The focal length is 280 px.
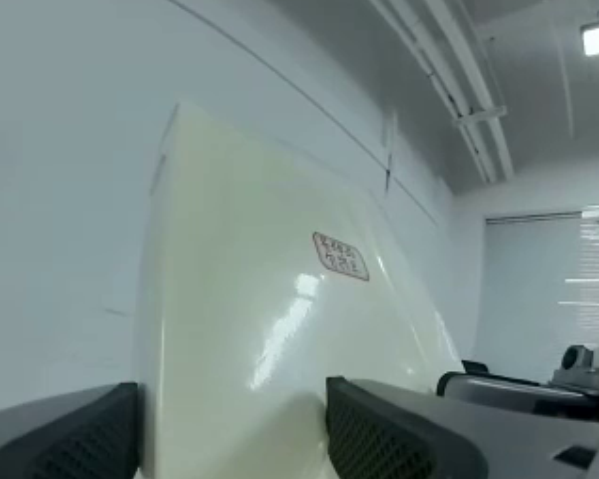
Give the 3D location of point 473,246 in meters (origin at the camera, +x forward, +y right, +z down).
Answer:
(2.494, 1.584, 0.056)

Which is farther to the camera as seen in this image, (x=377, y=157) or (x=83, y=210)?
(x=377, y=157)

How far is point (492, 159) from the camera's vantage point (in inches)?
91.81

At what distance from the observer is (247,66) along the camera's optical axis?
103.6 centimetres

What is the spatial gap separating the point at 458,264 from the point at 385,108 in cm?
153.0

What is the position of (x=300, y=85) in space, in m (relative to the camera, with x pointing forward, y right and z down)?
(1.257, 0.026, -0.719)

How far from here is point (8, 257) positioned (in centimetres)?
46.2

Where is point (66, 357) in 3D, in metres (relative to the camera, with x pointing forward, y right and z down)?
(0.545, -0.586, 0.314)

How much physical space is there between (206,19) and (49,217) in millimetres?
939

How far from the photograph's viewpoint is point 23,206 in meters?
0.492

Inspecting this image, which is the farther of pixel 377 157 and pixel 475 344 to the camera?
pixel 475 344

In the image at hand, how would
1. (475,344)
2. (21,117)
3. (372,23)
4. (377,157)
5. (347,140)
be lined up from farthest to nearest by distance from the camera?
(475,344) → (372,23) → (377,157) → (347,140) → (21,117)

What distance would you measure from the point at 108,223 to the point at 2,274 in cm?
30.7

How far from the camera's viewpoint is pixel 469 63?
58.65 inches

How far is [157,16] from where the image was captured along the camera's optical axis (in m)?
0.763

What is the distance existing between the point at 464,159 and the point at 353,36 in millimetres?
1791

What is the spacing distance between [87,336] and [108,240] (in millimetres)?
270

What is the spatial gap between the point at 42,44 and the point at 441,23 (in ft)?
5.840

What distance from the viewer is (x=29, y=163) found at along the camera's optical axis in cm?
50.2

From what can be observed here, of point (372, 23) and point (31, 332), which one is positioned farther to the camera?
point (372, 23)

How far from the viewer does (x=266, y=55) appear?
1121 millimetres

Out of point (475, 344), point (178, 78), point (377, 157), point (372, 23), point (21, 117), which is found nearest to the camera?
point (21, 117)

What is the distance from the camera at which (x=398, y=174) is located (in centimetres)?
187.5
